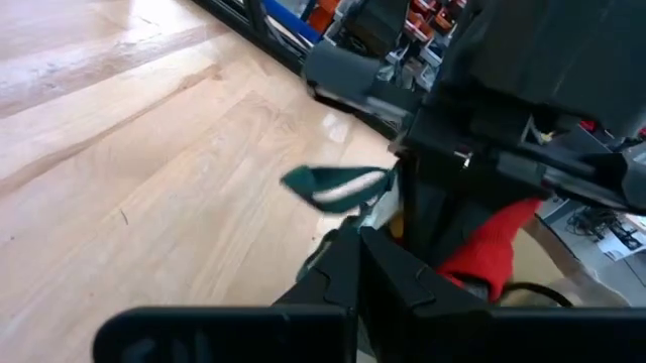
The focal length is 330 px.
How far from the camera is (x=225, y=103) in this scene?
14.66 inches

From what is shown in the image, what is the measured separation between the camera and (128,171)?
0.243 m

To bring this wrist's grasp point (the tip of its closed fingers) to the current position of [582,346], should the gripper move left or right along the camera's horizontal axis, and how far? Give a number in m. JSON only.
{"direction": "right", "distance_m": 0.018}

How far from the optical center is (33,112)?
232 mm

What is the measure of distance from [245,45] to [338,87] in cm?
41.0

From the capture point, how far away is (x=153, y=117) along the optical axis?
294 mm

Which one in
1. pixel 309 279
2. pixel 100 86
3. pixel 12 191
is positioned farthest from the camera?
pixel 100 86

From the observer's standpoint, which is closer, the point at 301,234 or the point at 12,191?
the point at 12,191

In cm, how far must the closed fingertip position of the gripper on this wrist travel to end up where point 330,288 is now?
4.6

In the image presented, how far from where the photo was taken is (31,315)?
159 mm

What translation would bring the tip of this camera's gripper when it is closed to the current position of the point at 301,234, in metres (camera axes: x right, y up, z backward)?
(-0.033, -0.028, -0.189)

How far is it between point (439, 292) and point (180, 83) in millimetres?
362

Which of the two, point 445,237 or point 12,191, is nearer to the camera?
point 445,237

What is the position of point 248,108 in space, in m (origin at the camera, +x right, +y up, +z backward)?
(-0.092, 0.090, -0.393)

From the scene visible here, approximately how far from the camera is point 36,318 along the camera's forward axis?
0.159 m

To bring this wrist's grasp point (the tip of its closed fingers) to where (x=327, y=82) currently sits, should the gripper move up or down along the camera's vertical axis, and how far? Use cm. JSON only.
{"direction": "up", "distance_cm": 6.8}

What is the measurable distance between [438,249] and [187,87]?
311mm

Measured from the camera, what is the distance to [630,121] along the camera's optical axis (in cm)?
10.7

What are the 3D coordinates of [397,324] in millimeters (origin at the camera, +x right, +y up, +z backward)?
(14, -28, -66)

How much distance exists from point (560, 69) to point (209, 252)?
8.78 inches

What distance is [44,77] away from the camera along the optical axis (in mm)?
258

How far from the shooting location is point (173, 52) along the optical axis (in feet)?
1.254

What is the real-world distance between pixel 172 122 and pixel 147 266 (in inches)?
5.90

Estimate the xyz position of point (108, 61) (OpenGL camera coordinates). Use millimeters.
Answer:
(-208, 118, -312)

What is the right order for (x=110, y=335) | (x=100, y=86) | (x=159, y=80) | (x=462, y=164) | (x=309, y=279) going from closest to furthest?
1. (x=110, y=335)
2. (x=309, y=279)
3. (x=462, y=164)
4. (x=100, y=86)
5. (x=159, y=80)

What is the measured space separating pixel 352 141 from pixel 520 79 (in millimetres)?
379

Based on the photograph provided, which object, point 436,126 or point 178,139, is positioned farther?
point 178,139
